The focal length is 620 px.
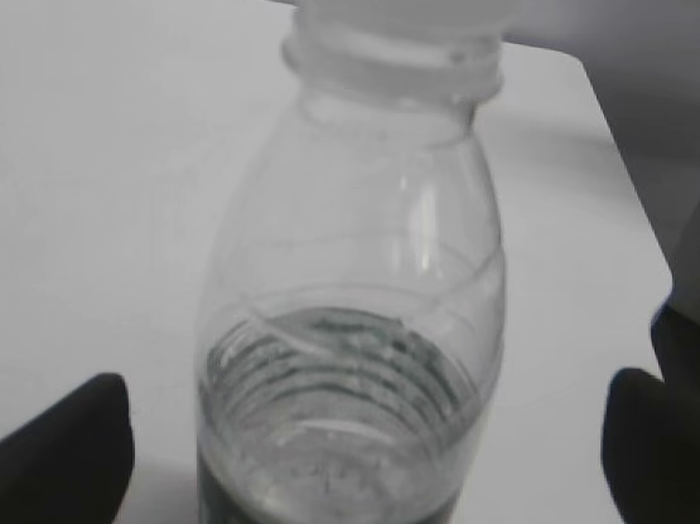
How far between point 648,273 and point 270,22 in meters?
0.426

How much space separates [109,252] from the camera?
0.308m

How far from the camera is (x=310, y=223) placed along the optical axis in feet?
1.149

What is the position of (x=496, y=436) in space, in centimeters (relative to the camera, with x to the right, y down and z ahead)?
(5.9, 7.0, 25.5)

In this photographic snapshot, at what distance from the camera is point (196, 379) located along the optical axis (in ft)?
0.826

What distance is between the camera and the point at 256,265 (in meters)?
0.314

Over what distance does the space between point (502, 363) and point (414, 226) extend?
4.26 inches

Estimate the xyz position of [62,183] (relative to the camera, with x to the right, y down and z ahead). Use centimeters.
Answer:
(-16.0, -4.4, 34.8)

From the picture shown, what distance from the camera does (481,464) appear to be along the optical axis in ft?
0.800

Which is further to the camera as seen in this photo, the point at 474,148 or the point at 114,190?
the point at 474,148

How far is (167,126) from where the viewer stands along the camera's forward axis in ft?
1.361

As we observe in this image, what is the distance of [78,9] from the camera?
55.7 centimetres

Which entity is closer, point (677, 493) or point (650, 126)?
point (677, 493)

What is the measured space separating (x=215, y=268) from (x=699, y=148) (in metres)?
0.614

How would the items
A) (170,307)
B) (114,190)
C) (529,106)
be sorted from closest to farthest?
(170,307) < (114,190) < (529,106)

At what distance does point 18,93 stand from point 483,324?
0.344 m

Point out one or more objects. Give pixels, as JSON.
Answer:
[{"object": "bottle", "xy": [356, 369]}]

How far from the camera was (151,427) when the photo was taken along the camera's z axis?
235 millimetres
